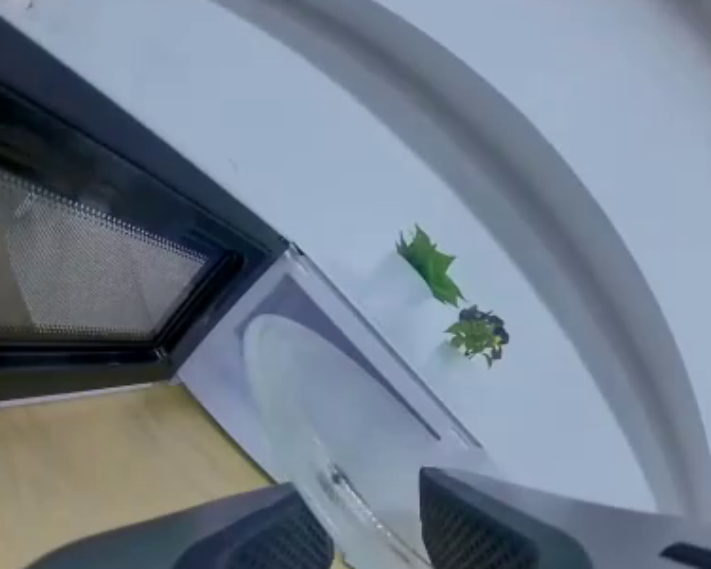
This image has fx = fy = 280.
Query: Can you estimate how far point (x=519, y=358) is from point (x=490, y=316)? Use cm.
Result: Around 26.9 cm.
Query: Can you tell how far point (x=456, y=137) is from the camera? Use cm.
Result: Around 66.4 cm.
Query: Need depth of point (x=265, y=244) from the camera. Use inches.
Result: Around 11.4 in.
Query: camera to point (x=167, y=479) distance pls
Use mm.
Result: Around 223 mm.
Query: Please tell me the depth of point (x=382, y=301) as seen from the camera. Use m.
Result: Around 0.454 m.
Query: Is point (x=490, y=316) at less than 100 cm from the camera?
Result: Yep.
